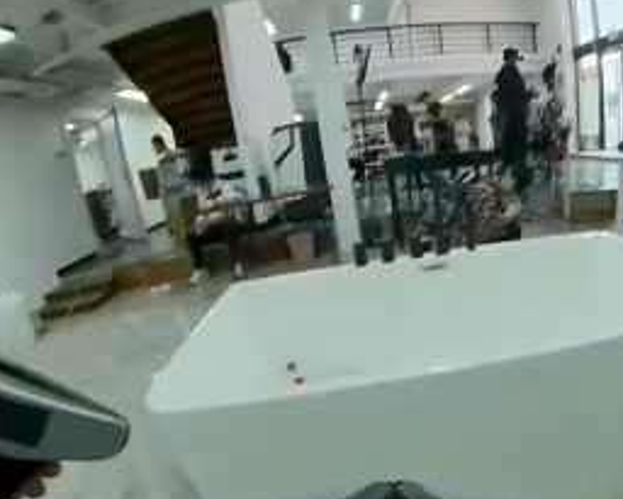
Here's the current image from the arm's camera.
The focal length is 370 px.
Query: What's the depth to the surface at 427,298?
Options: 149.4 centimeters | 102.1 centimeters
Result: 102.1 centimeters
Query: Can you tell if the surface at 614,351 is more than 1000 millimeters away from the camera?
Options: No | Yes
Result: No
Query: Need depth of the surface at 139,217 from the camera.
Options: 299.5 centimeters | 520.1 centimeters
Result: 520.1 centimeters
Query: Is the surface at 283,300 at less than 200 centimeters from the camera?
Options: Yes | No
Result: Yes
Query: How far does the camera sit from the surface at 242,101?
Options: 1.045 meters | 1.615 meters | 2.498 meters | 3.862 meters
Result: 3.862 meters
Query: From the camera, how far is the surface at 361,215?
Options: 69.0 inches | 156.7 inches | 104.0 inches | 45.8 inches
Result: 156.7 inches
